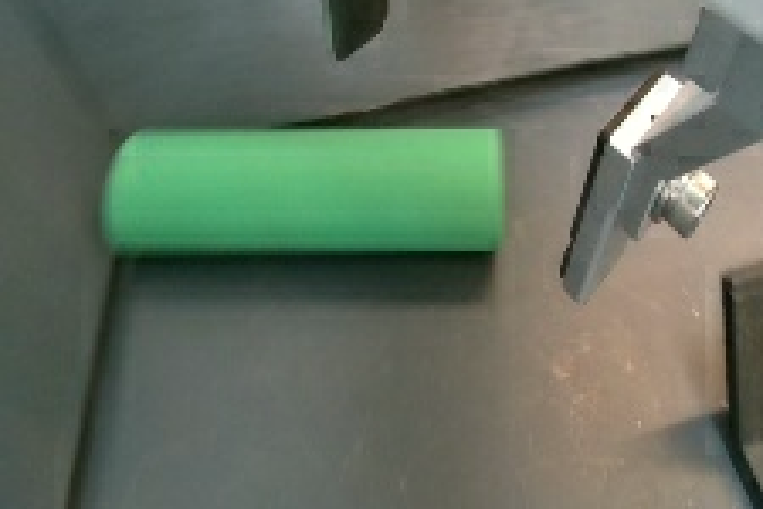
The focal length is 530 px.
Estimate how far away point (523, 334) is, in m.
0.19
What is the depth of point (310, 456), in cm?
17.3
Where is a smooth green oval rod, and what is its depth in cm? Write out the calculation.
Location: (259, 191)
Endpoints: (106, 191), (503, 191)
Apparent size = 503 - 106 = 397 px
Real size: about 15.0 cm
Distance = focal length * real size / apparent size = 530 * 15.0 / 397 = 20.0 cm
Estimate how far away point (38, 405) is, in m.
0.17
